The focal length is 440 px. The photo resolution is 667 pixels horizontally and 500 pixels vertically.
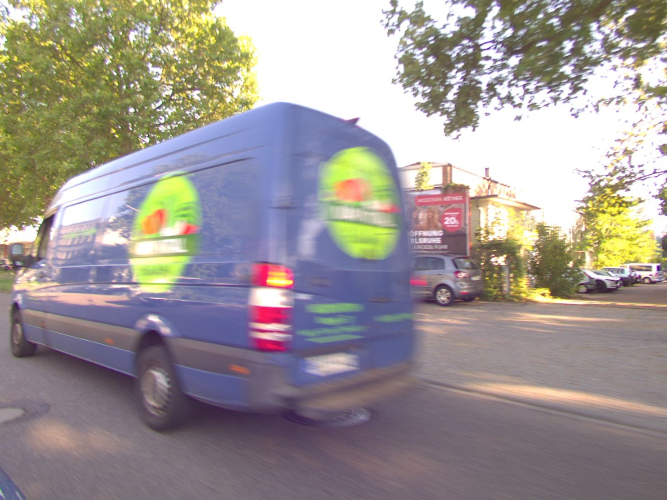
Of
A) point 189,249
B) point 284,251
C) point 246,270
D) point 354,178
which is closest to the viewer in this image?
point 354,178

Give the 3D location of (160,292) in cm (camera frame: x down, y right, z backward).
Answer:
(34, -142, -364)

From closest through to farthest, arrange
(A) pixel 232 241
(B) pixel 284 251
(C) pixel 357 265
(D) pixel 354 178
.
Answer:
(C) pixel 357 265 < (D) pixel 354 178 < (B) pixel 284 251 < (A) pixel 232 241

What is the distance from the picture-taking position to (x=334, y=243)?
2.48 metres

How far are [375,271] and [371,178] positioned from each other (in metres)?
0.50

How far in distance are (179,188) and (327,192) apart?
1.72 meters

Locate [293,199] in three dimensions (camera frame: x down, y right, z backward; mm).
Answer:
(-316, -257, -2820)

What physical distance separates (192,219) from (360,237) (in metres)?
1.75

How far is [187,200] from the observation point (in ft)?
11.9

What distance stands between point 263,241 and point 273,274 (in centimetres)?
29

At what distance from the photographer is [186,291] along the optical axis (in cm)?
341

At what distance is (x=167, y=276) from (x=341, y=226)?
1.85 m

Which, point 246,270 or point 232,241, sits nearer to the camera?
point 246,270

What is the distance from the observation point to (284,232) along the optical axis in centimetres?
279

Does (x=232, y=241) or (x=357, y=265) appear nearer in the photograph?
(x=357, y=265)

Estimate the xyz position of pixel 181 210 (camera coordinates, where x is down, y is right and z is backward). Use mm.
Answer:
(-322, -1281, -3711)

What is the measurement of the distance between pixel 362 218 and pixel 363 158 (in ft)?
1.20

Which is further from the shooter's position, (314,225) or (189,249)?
(189,249)

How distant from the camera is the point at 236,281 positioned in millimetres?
3046

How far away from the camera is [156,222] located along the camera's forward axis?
3.95 m

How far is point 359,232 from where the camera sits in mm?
2411

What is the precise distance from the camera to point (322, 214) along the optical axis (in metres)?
2.64

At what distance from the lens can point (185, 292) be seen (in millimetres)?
3430
